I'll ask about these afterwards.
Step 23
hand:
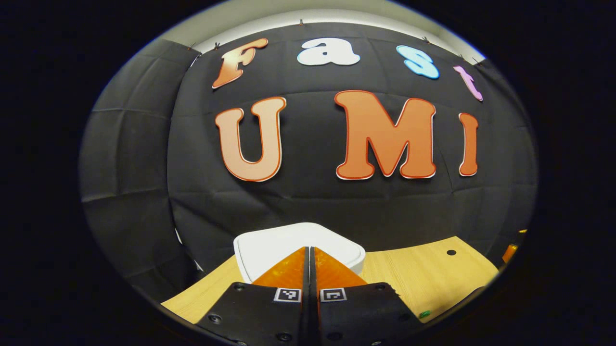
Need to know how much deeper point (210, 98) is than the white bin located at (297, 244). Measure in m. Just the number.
0.233

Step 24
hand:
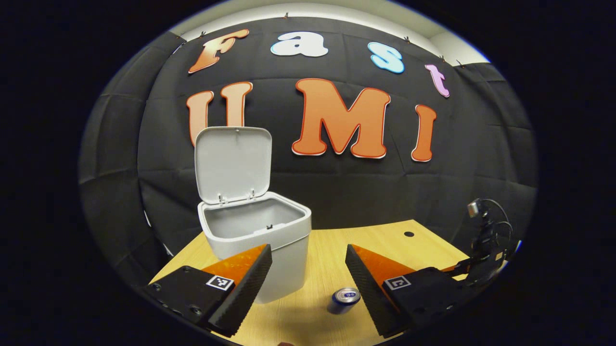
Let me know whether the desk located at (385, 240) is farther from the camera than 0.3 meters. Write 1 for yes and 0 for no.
1

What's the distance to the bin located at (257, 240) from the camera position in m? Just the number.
0.214

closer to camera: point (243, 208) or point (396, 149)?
point (243, 208)

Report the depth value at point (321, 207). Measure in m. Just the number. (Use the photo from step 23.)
0.525

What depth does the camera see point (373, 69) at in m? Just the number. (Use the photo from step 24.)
0.463

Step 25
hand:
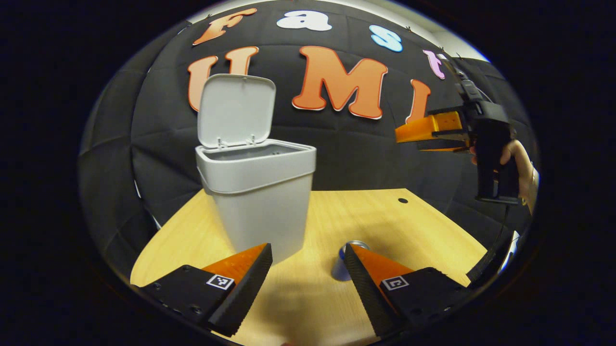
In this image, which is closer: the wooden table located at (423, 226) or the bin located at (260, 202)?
bin

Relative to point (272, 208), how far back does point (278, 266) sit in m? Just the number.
0.068

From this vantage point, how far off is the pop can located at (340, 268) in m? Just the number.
0.270

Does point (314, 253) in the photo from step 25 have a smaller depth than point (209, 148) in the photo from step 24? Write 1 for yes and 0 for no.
0

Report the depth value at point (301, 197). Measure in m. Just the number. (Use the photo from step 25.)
0.312

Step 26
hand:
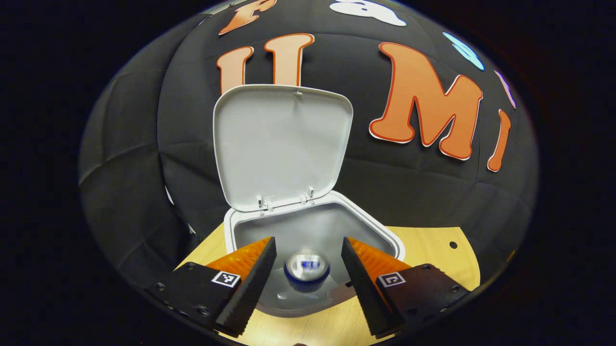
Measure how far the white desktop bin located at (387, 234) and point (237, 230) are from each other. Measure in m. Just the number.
0.220

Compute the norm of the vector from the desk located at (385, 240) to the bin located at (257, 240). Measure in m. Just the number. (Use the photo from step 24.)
0.639

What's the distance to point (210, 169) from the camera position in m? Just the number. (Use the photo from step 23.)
0.548

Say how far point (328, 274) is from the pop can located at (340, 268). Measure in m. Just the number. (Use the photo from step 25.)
0.074

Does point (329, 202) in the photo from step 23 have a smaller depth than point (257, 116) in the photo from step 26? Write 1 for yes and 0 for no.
0

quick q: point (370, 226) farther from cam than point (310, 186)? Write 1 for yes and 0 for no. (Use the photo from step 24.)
1

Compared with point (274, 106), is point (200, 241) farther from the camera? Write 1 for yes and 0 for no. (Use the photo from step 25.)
0

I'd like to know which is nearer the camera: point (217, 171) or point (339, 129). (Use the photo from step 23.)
point (339, 129)

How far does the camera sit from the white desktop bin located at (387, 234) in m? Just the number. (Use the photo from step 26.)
0.190

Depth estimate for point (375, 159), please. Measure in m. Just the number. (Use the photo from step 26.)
0.384

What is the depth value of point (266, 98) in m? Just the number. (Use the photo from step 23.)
0.461

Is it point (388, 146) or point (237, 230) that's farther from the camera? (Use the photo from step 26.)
point (388, 146)

